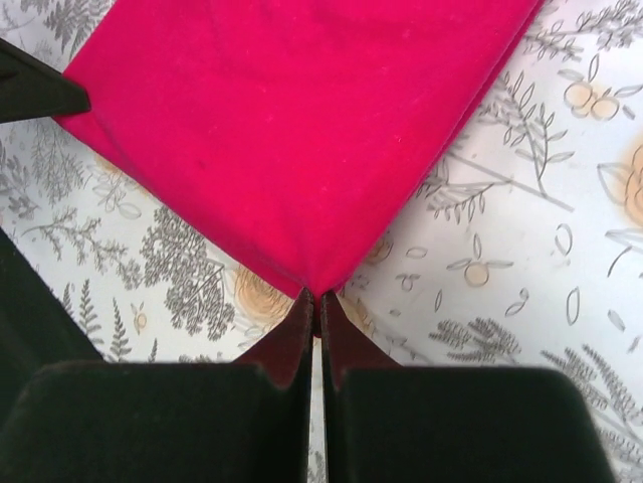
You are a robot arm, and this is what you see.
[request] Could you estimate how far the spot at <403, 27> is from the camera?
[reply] Roughly 6.4 inches
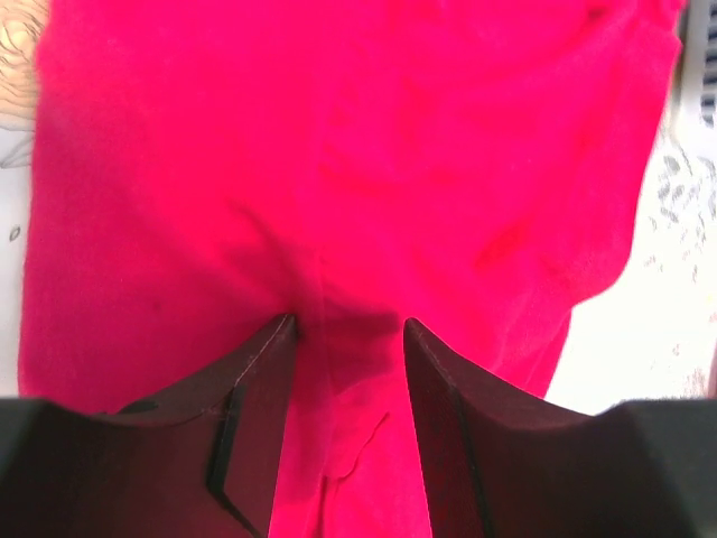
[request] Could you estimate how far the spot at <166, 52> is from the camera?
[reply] Roughly 4.7 inches
